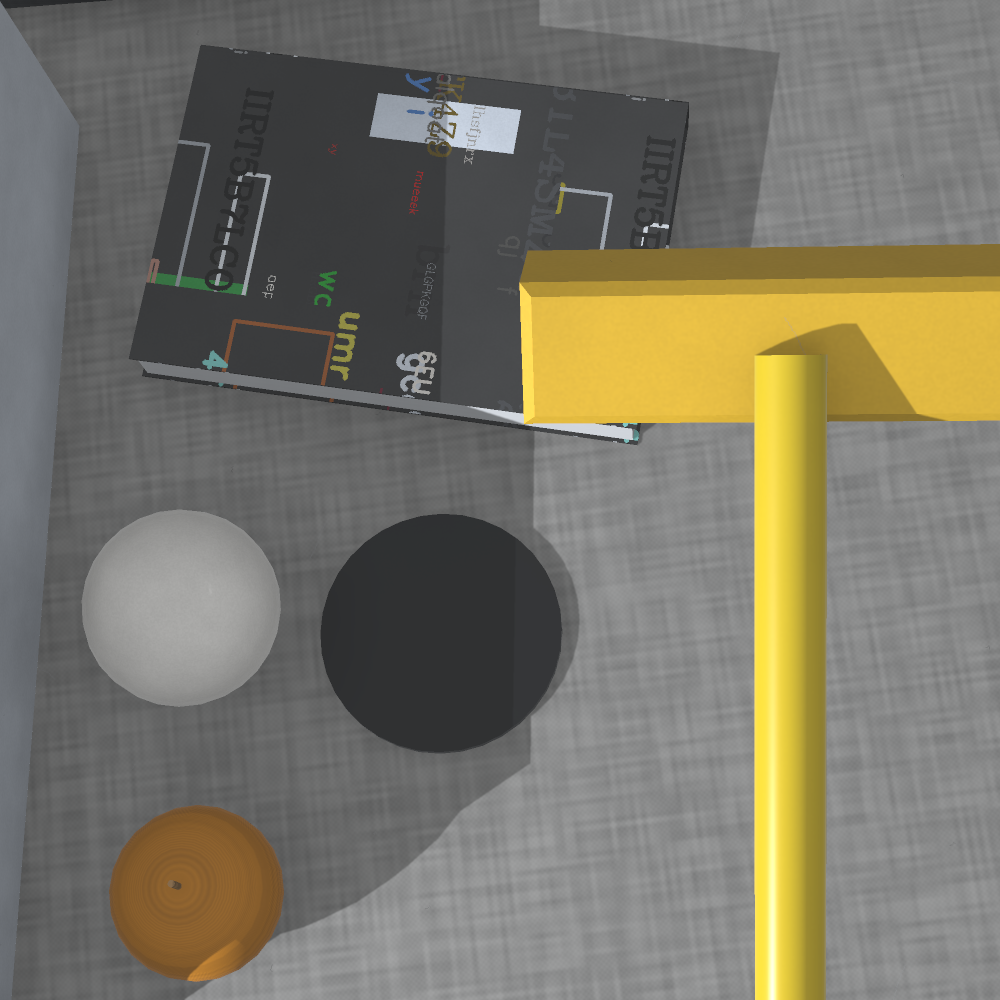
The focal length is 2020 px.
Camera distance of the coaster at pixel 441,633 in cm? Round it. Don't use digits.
seventy-seven centimetres
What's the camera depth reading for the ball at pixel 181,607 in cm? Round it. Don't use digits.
seventy-one centimetres
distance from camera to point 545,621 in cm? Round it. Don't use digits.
seventy-seven centimetres
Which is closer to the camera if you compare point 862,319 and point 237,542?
point 862,319
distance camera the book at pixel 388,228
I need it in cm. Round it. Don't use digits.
eighty centimetres
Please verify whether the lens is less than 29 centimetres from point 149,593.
nope
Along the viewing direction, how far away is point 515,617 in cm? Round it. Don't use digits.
seventy-seven centimetres
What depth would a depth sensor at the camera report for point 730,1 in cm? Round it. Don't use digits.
eighty-four centimetres
